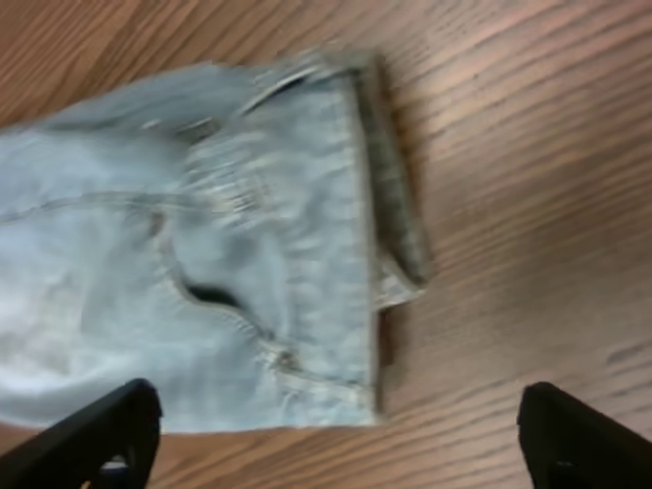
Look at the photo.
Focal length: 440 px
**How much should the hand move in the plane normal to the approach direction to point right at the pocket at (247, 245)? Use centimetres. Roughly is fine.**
left: 5 centimetres, down: 3 centimetres

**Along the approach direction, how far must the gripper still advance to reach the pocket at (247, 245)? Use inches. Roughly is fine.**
6 inches

